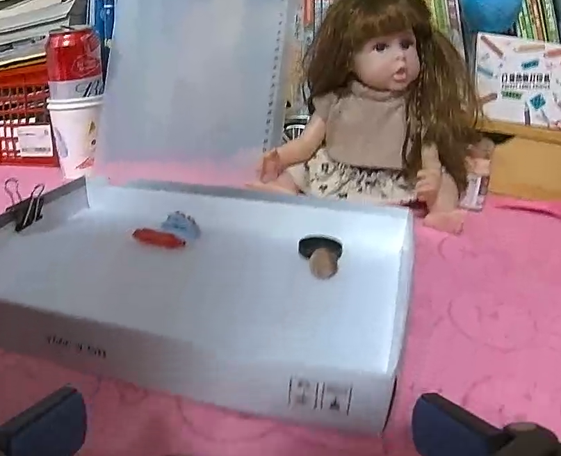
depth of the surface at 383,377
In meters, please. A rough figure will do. 0.20
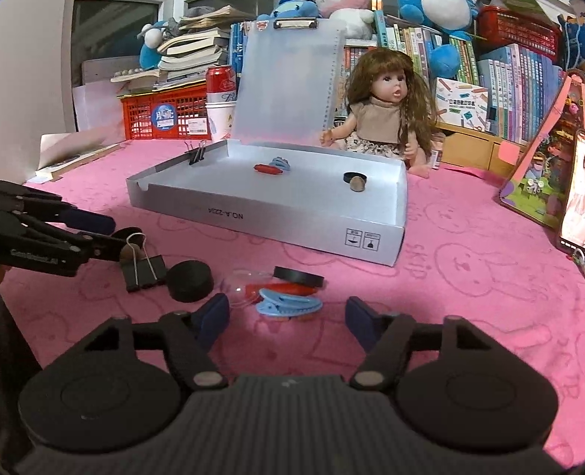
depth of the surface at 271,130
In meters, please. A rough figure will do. 0.54
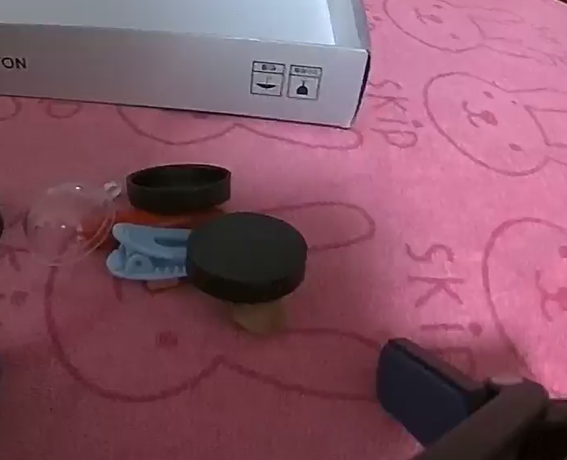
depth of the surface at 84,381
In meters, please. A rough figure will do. 0.15
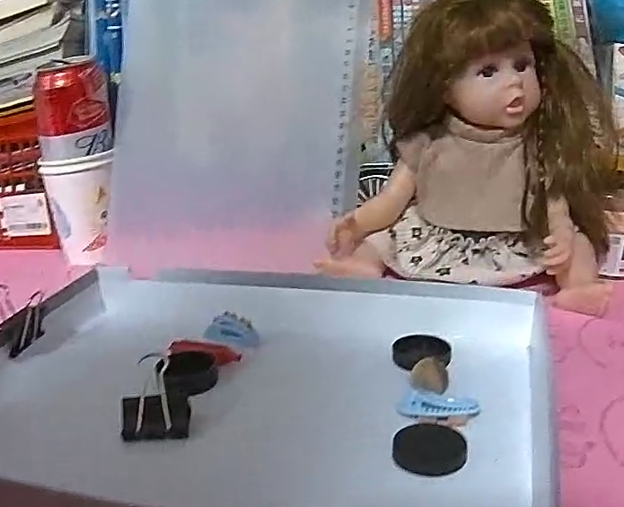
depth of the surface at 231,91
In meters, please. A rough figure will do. 0.55
